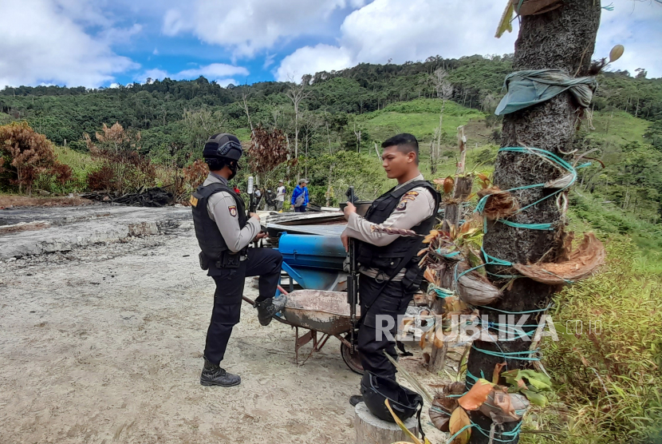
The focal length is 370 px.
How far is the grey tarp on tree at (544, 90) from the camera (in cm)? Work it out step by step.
Endpoints: (505, 94), (597, 86)
Real size ≈ 31.7 cm
Size in pixels = √((597 − 505)² + (94 − 86)²) = 92 px
Depth = focal length × real size / size in pixels = 370 × 31.7 / 92 = 127.5 cm
